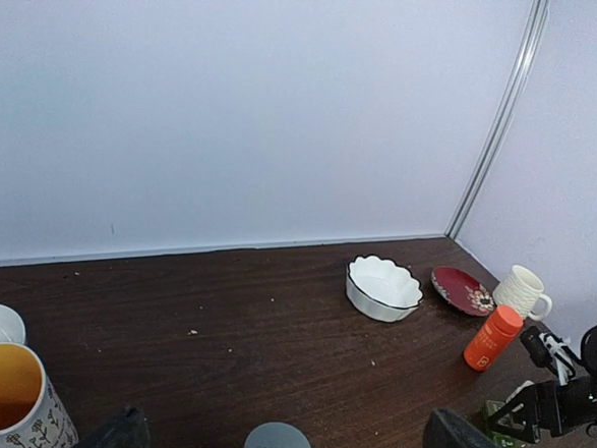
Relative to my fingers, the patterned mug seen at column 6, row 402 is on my left.
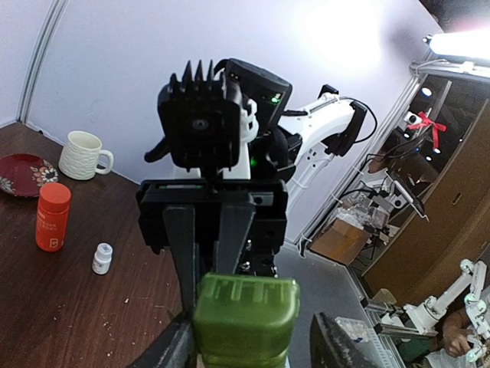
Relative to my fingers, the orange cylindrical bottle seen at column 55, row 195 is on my left.
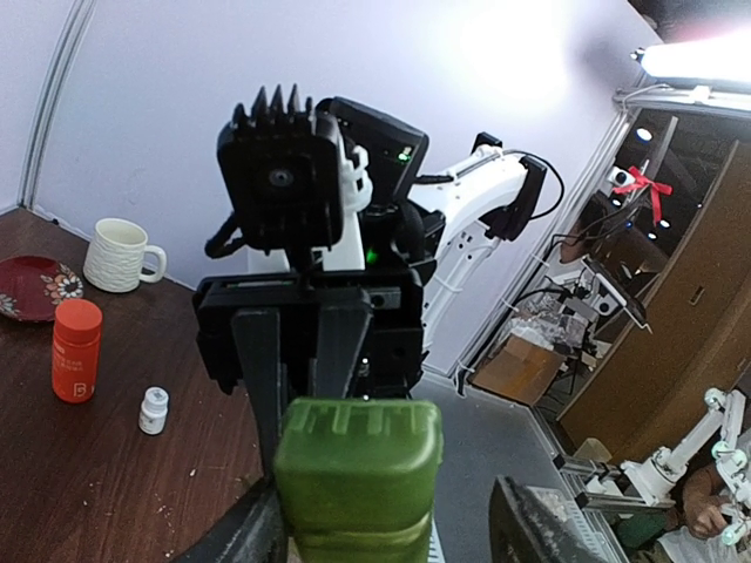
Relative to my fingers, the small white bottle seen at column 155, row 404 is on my left.
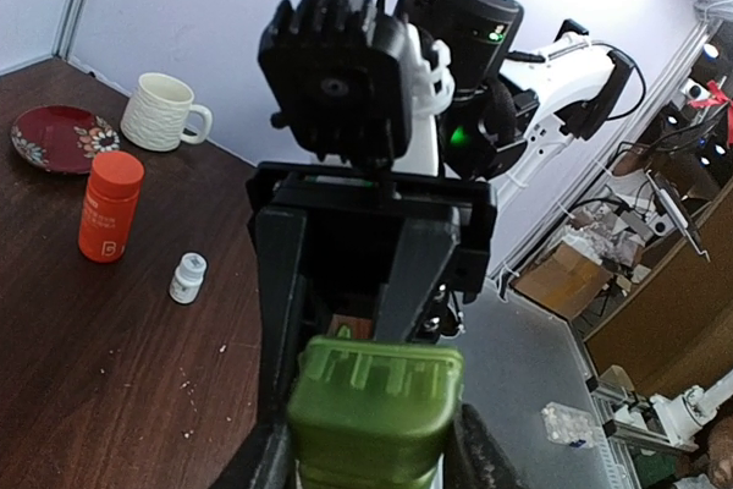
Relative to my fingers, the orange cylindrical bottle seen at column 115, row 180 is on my left.
